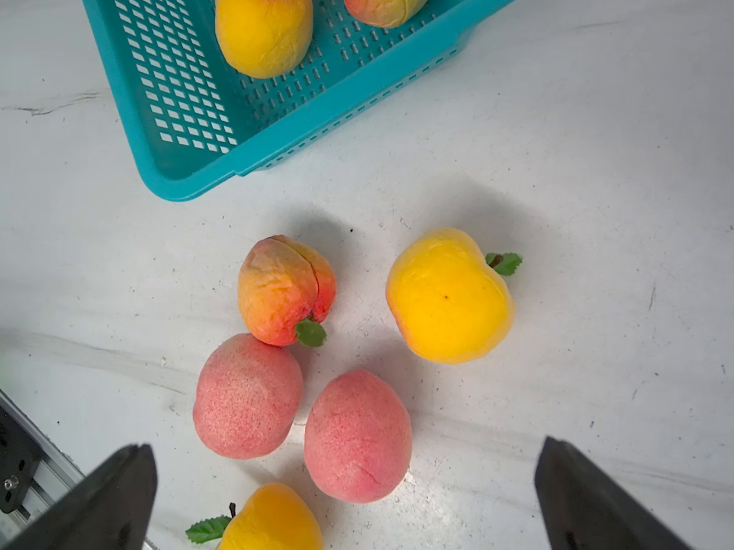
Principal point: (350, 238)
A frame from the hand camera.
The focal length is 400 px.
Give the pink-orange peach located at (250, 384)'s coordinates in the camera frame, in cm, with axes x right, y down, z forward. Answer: (-6.0, 9.0, 26.6)
